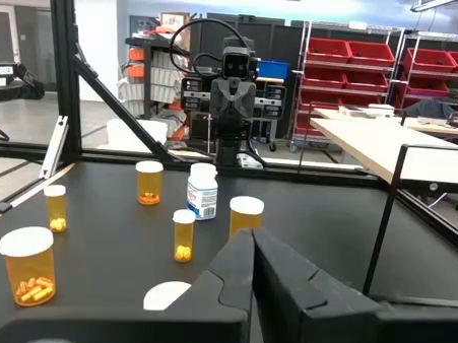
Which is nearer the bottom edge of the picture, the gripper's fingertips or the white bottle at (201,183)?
The gripper's fingertips.
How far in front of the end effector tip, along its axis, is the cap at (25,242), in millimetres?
Roughly 180 millimetres.
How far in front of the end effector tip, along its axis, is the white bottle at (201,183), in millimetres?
Roughly 384 millimetres.
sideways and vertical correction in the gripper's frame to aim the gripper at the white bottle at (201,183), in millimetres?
Left 37 millimetres / down 123 millimetres.
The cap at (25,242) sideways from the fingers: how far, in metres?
Left 0.198 metres.
